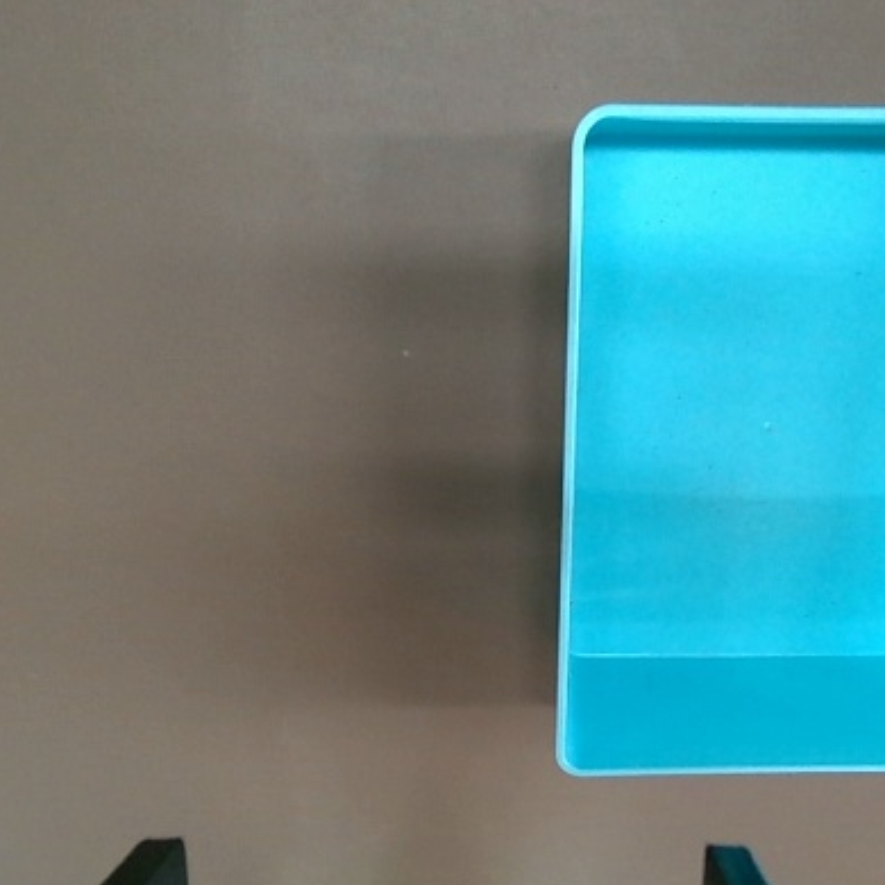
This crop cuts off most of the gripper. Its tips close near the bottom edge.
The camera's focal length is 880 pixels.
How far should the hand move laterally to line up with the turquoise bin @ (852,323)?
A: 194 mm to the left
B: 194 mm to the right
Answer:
B: 194 mm to the right
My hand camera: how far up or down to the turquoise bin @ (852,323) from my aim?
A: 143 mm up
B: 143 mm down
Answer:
A: 143 mm up
